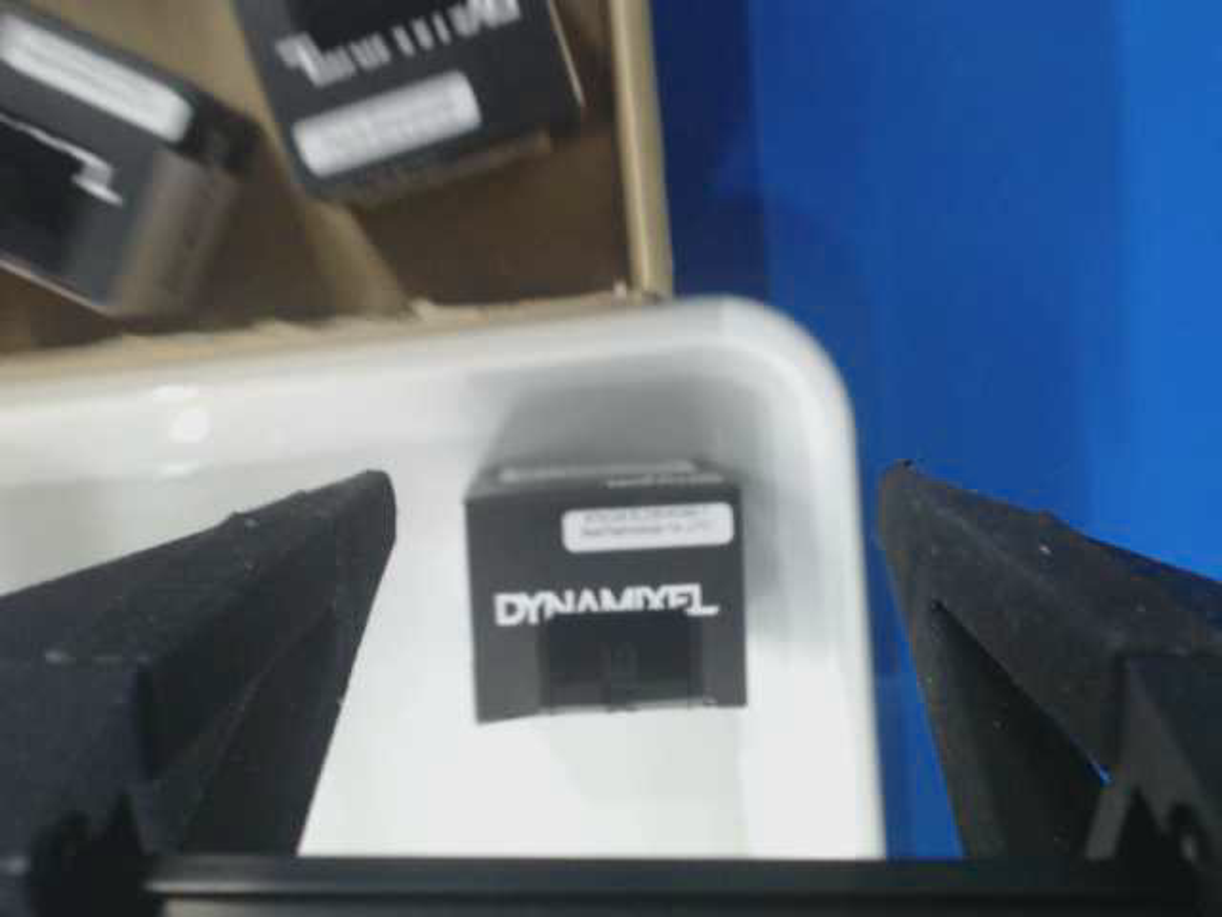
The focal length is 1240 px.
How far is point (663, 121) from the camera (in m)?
0.293
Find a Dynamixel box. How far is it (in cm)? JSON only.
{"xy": [604, 568], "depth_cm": 25.7}
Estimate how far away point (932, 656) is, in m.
0.137
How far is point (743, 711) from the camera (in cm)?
31.5
